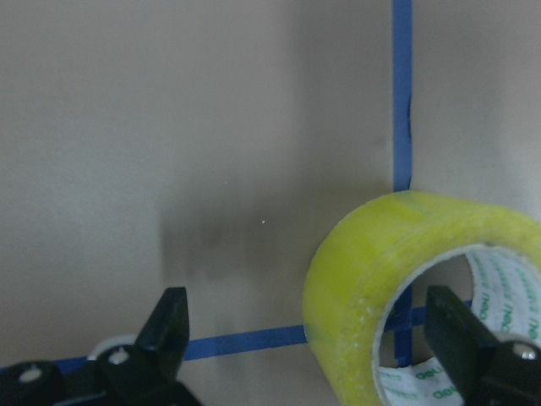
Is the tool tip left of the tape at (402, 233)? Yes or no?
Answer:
Yes.
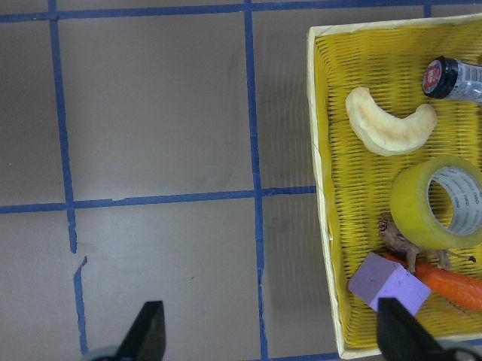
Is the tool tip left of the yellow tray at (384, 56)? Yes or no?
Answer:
Yes.
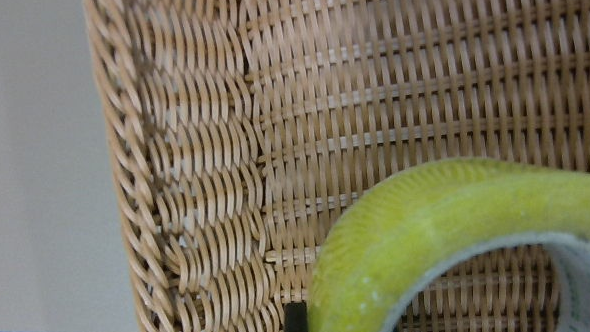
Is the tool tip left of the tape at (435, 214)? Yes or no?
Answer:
Yes.
